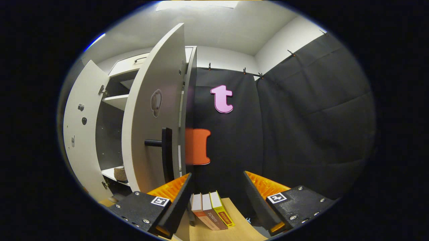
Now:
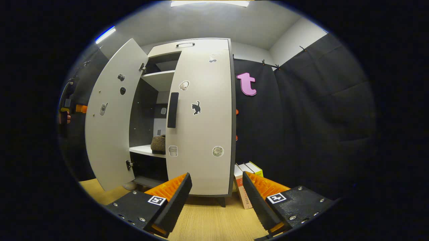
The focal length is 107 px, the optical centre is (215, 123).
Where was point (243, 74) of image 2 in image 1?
[218, 88]
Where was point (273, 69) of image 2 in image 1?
[255, 78]
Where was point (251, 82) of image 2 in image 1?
[227, 96]
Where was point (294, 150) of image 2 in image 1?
[277, 172]
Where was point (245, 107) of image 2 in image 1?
[218, 126]
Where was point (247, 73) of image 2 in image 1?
[223, 86]
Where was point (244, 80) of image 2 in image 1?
[219, 95]
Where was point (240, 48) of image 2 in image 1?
[221, 55]
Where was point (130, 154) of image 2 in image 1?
[103, 176]
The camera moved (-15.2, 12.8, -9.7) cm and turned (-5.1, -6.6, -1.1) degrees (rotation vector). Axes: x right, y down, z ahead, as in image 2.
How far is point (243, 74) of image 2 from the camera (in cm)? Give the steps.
Match in image 1: (218, 88)
Lens distortion: too large to triangulate
Depth ≈ 99.0 cm
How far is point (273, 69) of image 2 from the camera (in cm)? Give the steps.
Match in image 1: (255, 78)
Lens distortion: too large to triangulate
Depth ≈ 109.4 cm
